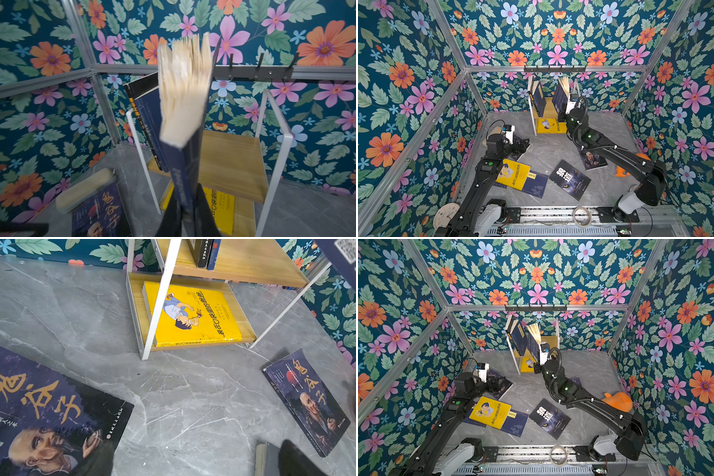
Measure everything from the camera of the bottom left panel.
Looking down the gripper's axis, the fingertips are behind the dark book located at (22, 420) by 12 centimeters.
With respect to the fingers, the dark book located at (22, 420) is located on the left.
